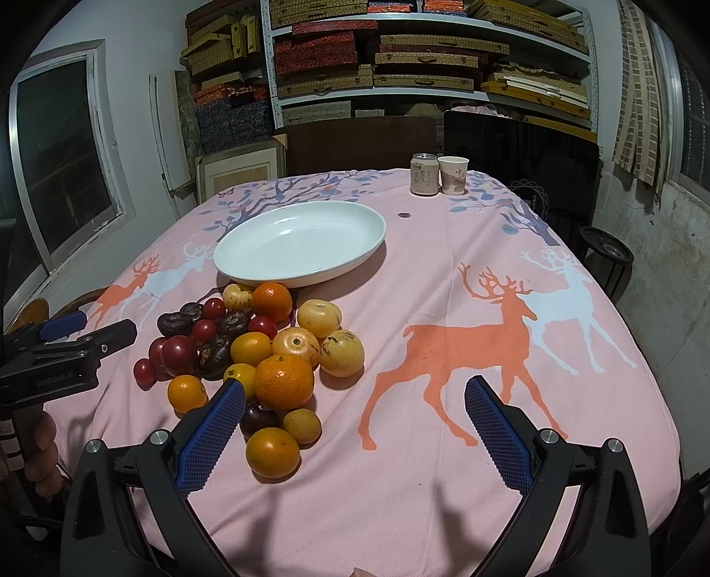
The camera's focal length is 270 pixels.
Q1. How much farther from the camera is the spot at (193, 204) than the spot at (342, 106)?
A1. About 0.318 metres further away.

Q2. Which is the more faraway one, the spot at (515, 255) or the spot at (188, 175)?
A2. The spot at (188, 175) is the farther one.

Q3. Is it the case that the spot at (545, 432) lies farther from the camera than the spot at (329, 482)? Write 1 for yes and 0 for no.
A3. 0

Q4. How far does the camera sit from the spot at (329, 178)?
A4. I'd estimate 0.702 metres.

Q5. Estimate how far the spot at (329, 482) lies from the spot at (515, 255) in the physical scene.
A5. The distance is about 0.377 metres.

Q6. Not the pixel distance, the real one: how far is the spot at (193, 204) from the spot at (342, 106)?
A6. approx 1.160 metres

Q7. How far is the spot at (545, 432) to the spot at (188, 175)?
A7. That's roughly 1.999 metres.

